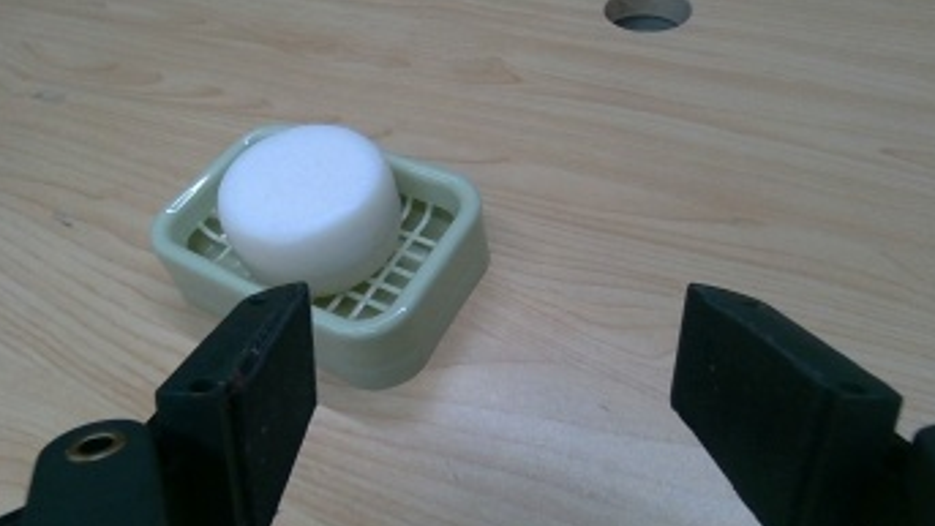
Where along the depth axis is the pale green soap dish, counting from the camera? (Unit: inches) No need to be exact. 8
the round white soap bar broader than 4 inches
Answer yes or no. No
Could you work out the distance between the pale green soap dish seen at (x=380, y=322) and the round white soap bar seen at (x=309, y=197)? (Unit: inches) No need to be exact. 2
Estimate the camera's range to the round white soap bar. (Unit: inches) No need to be exact. 8
